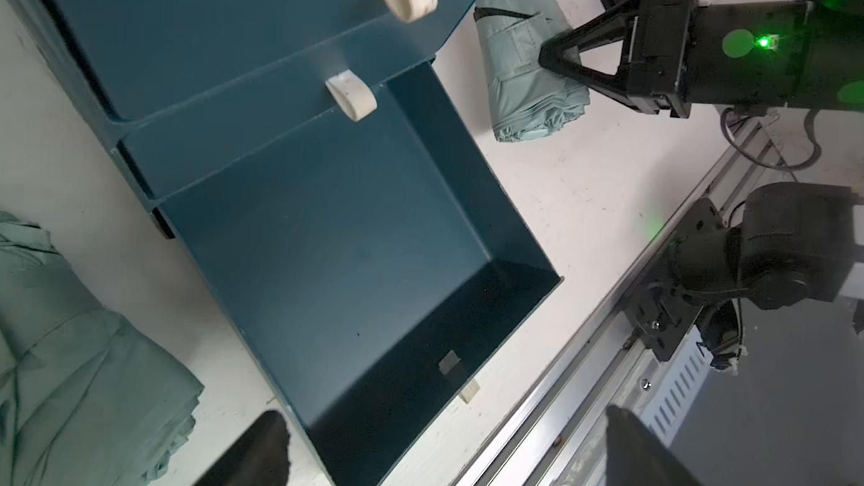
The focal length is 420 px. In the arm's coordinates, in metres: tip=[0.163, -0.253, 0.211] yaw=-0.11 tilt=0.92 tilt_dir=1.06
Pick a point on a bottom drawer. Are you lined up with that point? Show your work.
Bottom drawer: pixel (365, 251)
Where the gripper would land if lowered vertically: (308, 384)
Gap right in the image ≈ 0.030 m
Gap up in the image ≈ 0.083 m
Image right, in the arm's axes = (cos(yaw), sin(yaw)) = (cos(-0.11), sin(-0.11)) = (0.994, -0.110)
Image up, in the arm's axes = (-sin(yaw), cos(yaw)) = (0.110, 0.994)
Move = gap right × image right + gap up × image up = 0.030 × (0.994, -0.110) + 0.083 × (0.110, 0.994) = (0.039, 0.079) m
New position = tip + move = (0.163, -0.253) + (0.039, 0.079) = (0.202, -0.174) m
Distance to move = √(0.039² + 0.079²) = 0.088 m
Lined up (within 0.02 m)? 0.088 ≥ 0.02, so no
